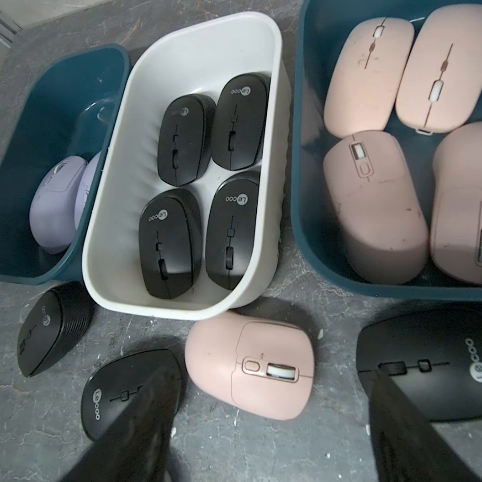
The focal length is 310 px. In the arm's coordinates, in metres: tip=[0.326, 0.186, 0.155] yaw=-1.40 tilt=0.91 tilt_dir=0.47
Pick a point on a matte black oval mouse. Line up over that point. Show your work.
Matte black oval mouse: pixel (234, 203)
Where the gripper would land: (347, 362)
Gap right in the image ~ -0.076 m
Gap up in the image ~ 0.111 m
Image right, in the arm's axes = (cos(yaw), sin(yaw)) = (cos(-1.40), sin(-1.40)) = (0.170, -0.985)
Image up, in the arm's axes = (-sin(yaw), cos(yaw)) = (0.985, 0.170)
Move = gap right * image right + gap up * image up = -0.076 * (0.170, -0.985) + 0.111 * (0.985, 0.170) = (0.096, 0.094) m
Target = tip + move = (0.326, 0.186) + (0.096, 0.094) = (0.422, 0.280) m
Length of the move = sqrt(0.096**2 + 0.094**2) = 0.134 m
Lined up already (within 0.02 m)? 0.134 >= 0.02, so no
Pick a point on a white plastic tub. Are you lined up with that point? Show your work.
White plastic tub: pixel (231, 45)
Where the gripper would land: (347, 362)
Gap right in the image ~ -0.078 m
Gap up in the image ~ 0.257 m
Image right, in the arm's axes = (cos(yaw), sin(yaw)) = (cos(-1.40), sin(-1.40)) = (0.170, -0.985)
Image up, in the arm's axes = (-sin(yaw), cos(yaw)) = (0.985, 0.170)
Move = gap right * image right + gap up * image up = -0.078 * (0.170, -0.985) + 0.257 * (0.985, 0.170) = (0.240, 0.121) m
Target = tip + move = (0.326, 0.186) + (0.240, 0.121) = (0.566, 0.307) m
Length of the move = sqrt(0.240**2 + 0.121**2) = 0.269 m
Lined up (within 0.02 m)? 0.269 >= 0.02, so no
